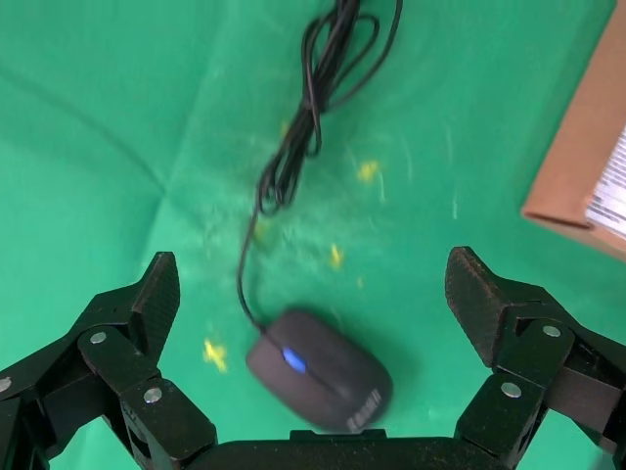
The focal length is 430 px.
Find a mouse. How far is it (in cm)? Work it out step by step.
Pixel: (326, 377)
Opposite edges: (295, 412), (347, 338)
Span in pixels = sqrt((347 - 295)^2 + (412 - 338)^2) = 90 px
True span: about 6.2 cm
Depth = focal length * true span / span in pixels = 430 * 6.2 / 90 = 29.6 cm
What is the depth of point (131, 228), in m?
0.239
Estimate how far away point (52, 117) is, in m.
0.216
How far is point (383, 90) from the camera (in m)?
0.257
